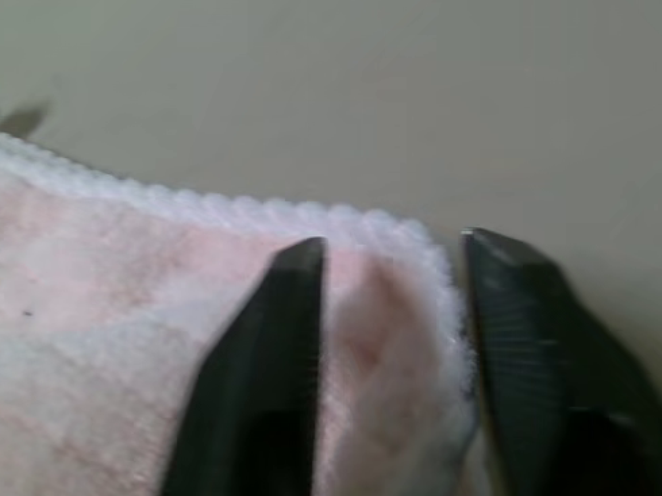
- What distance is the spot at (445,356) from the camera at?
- 9cm.
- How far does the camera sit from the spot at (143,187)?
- 17cm.
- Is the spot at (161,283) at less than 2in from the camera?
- No.
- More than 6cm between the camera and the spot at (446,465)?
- Yes.
